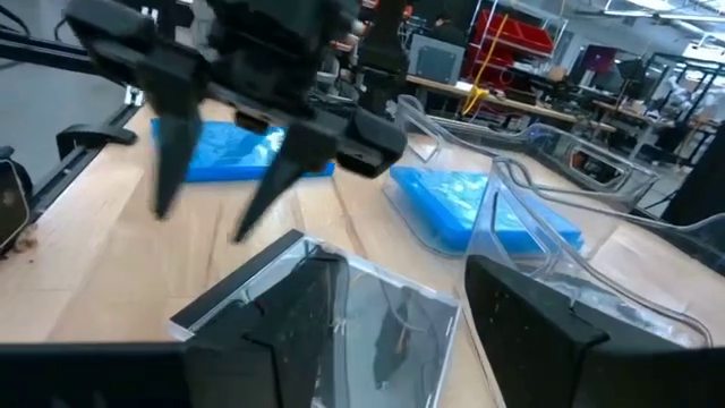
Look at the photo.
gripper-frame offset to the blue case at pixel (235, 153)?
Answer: Left 14.8 centimeters; down 2.8 centimeters; forward 28.3 centimeters.
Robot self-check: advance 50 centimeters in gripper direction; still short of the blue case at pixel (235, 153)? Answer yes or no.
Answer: No.
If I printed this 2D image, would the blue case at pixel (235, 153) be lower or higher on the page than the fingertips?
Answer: Higher.
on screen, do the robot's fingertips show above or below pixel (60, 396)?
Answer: Above.
